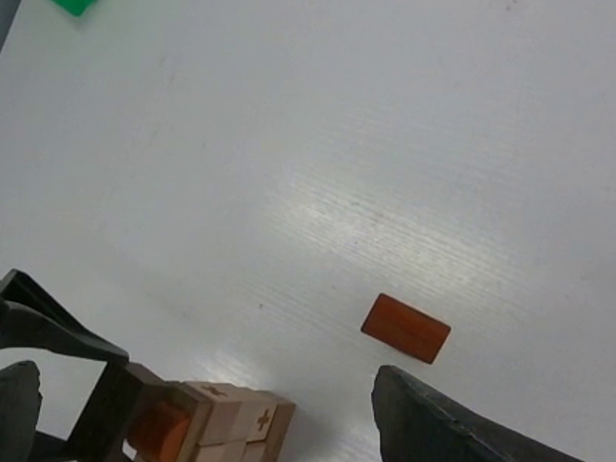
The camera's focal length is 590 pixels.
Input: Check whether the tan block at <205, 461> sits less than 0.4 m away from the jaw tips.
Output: Yes
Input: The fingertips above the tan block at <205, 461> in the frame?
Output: Yes
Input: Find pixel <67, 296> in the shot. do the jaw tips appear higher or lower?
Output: Lower
